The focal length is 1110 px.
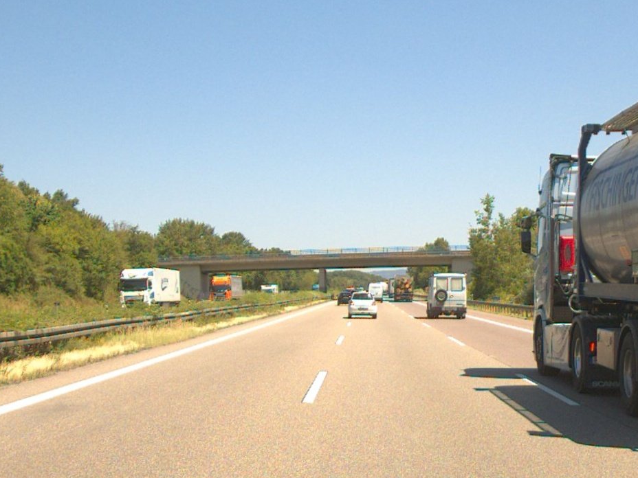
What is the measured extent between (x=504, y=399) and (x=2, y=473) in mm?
8588

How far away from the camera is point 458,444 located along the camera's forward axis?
448 inches

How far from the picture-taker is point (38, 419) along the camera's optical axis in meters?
13.9

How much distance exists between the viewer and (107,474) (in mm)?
9578

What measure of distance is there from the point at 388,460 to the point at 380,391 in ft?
23.9

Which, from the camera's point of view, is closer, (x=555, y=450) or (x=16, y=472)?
(x=16, y=472)

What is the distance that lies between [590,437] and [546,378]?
26.6 feet

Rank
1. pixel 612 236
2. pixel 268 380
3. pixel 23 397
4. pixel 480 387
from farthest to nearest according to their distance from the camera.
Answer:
pixel 268 380 > pixel 480 387 > pixel 23 397 > pixel 612 236

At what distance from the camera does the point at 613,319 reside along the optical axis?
64.0 ft

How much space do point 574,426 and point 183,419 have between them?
4.73 meters

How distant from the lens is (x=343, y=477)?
9.44 metres

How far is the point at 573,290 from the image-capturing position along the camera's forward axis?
62.7 feet

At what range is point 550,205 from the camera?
818 inches

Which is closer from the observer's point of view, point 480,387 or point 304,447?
point 304,447

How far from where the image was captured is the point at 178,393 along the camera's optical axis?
17290 millimetres

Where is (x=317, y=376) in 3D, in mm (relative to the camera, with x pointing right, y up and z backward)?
(-11, -2448, -20698)

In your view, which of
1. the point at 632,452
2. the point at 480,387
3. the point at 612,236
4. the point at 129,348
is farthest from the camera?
the point at 129,348

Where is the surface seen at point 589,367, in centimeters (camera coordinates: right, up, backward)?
(413, -187, -1669)

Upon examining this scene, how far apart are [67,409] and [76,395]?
2118 millimetres

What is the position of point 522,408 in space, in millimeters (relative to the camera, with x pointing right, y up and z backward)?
(2800, -2218, -15052)

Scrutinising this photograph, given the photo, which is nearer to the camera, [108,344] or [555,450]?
[555,450]

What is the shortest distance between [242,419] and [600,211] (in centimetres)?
601

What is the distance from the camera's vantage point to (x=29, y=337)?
22884 millimetres
